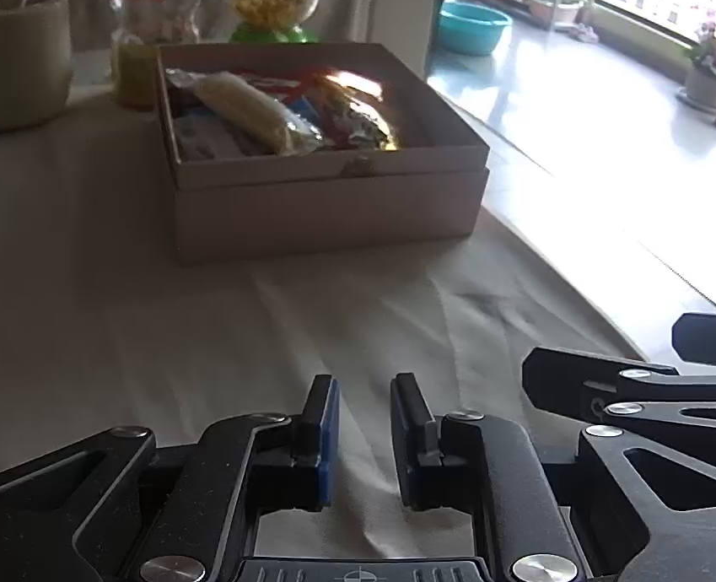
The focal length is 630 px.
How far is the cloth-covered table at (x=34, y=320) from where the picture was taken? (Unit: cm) 31.0
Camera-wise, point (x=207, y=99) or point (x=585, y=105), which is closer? point (x=207, y=99)
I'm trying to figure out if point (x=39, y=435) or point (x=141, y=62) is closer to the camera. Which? point (x=39, y=435)
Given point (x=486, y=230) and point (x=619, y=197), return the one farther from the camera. point (x=619, y=197)
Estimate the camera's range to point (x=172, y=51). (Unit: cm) 46.4
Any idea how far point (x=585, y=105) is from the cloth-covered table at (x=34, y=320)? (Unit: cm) 239.7
